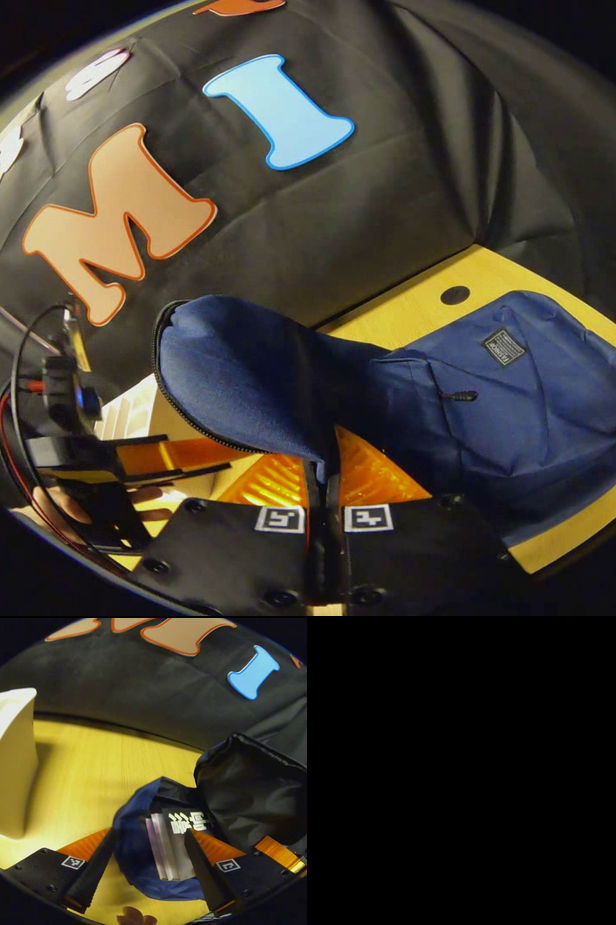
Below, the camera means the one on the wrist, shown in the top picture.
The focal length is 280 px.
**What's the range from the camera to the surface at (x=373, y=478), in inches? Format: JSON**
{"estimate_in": 3.2}

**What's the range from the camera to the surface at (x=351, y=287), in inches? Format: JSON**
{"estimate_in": 20.8}

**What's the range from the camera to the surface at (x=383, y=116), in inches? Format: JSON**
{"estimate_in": 14.0}

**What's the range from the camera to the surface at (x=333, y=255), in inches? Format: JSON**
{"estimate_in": 19.1}

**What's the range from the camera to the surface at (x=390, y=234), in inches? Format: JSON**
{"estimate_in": 18.6}

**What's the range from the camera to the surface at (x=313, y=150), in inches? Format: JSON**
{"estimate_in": 15.3}

